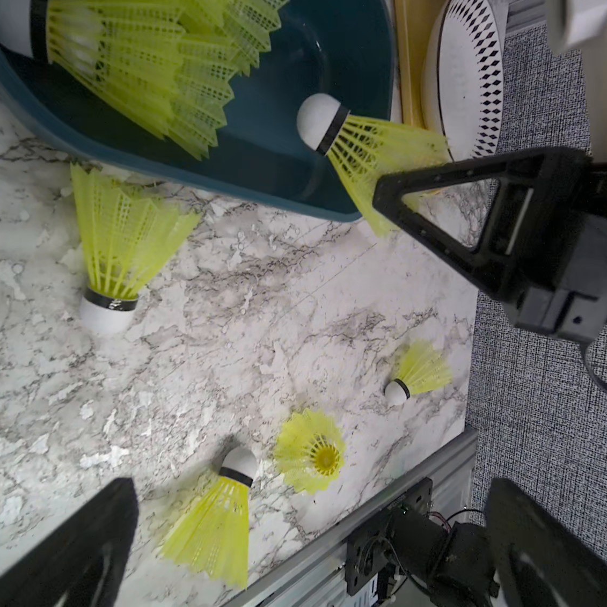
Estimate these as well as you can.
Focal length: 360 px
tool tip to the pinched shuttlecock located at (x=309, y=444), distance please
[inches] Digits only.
9.7
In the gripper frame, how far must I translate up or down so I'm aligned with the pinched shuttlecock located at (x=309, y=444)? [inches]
7.0 down
